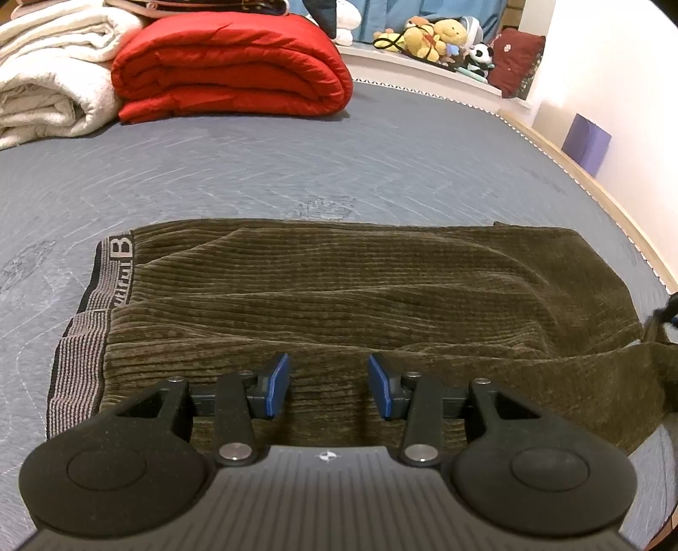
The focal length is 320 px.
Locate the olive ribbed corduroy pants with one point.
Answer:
[339,297]

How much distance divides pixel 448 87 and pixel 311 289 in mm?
1324

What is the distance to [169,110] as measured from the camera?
2.027ft

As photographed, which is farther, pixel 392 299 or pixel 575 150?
pixel 575 150

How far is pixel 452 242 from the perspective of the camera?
0.367 meters

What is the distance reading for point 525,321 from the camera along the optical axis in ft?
1.019

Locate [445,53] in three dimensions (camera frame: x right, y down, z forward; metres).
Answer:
(0.533, -1.096, 1.126)

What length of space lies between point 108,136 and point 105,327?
63.5 cm

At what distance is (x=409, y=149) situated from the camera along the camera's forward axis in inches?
25.51

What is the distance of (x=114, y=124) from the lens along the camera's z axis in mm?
603

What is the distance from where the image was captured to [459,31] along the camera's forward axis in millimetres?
1036

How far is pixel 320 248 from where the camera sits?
13.25 inches

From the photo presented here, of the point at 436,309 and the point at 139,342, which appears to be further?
the point at 436,309

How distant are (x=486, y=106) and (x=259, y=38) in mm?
1165

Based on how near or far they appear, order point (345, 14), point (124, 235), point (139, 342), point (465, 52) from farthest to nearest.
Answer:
point (465, 52), point (345, 14), point (124, 235), point (139, 342)

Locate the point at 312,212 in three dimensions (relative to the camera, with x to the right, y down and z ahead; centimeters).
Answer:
(-2.8, -9.8, 42.4)

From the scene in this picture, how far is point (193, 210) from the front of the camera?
0.393 meters

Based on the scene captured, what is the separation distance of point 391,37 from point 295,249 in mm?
1498
